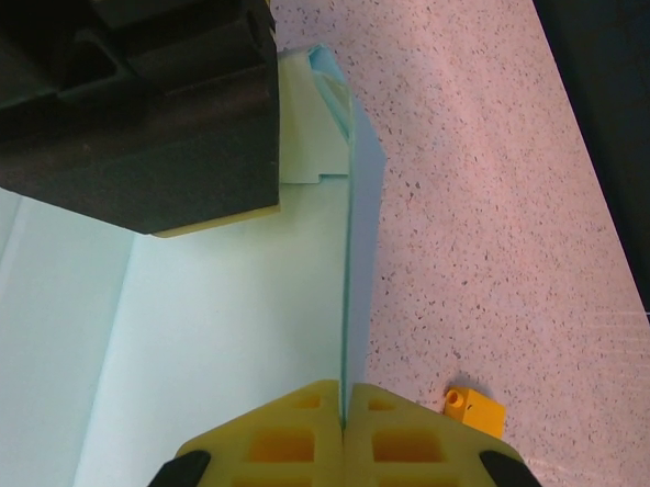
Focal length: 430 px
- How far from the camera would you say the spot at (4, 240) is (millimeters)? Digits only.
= 145
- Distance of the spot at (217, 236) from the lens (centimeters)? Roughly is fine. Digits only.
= 14
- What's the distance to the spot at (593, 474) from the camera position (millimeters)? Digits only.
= 343
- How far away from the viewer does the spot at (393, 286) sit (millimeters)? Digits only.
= 244
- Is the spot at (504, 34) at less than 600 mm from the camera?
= yes
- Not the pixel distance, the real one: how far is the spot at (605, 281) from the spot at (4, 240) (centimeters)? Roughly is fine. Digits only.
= 46
